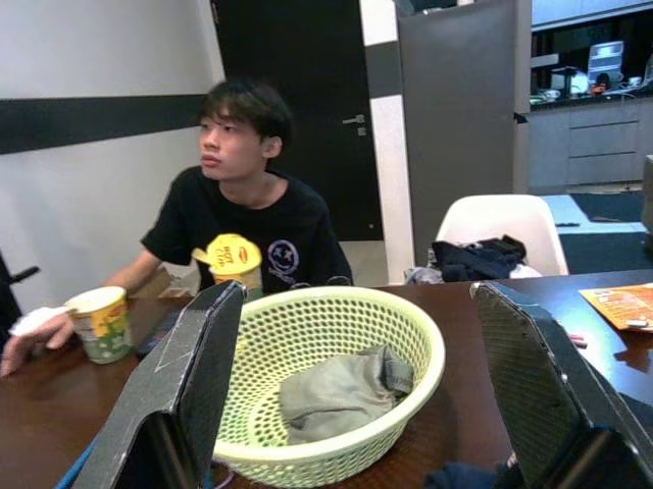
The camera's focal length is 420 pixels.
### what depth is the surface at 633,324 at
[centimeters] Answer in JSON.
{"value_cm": 56.0}

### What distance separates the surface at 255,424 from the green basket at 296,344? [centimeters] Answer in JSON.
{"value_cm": 12.9}

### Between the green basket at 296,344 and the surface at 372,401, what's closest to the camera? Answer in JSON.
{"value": "surface at 372,401"}

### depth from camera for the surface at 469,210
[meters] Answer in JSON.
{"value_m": 1.153}

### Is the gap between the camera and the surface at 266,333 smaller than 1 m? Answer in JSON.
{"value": true}

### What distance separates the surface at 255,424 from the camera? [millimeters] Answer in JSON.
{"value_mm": 491}

